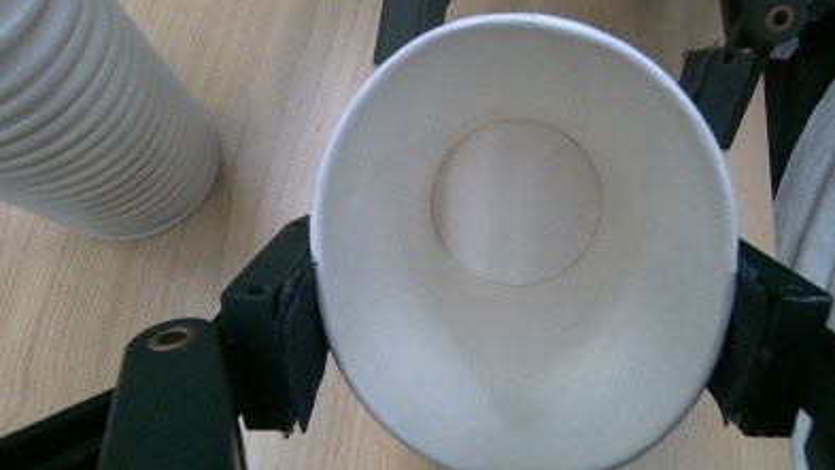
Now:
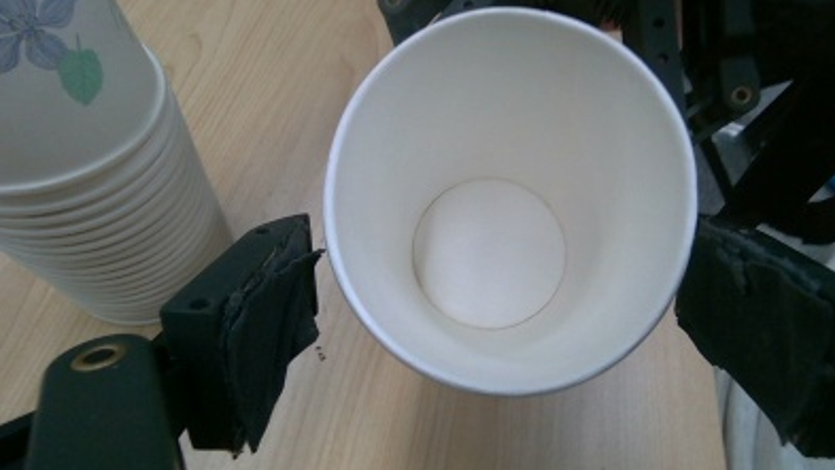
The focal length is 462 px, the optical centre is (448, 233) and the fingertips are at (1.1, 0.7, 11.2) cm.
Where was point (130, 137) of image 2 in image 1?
[21, 0]
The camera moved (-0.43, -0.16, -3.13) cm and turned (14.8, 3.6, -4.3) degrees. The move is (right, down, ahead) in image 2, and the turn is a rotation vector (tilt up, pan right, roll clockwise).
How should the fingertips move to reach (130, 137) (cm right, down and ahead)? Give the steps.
Same point in image 1: (21, 0)
Lens distortion: small
With the camera's turn undone = (21, 0) rotated by (-14.8, -3.6, 4.3) degrees = (25, 96)
Disparity in x = 25 − 130 = -105 px
Pixels from centre = 25 − 448 = -423 px
Depth = (focal length × move right − pixels from centre × move ahead) ÷ disparity = (462 × (-0.43) − (-423) × (-3.13)) ÷ (-105) = (-198.66 − 1323.99) ÷ (-105) = -1522.65 ÷ (-105) = 14.5 cm
Right of the camera = (x − centre x) × depth ÷ focal length = (130 − 448) × 14.5 ÷ 462 = -10.0 cm
Down from the camera = (y − centre y) × depth ÷ focal length = (137 − 233) × 14.5 ÷ 462 = -3.0 cm
From the fingertips = (right, down, depth) − fingertips = (-10.0, -3.0, 14.5) − (1.1, 0.7, 11.2) = (-11.1, -3.7, 3.3) cm
Between the fingers? no
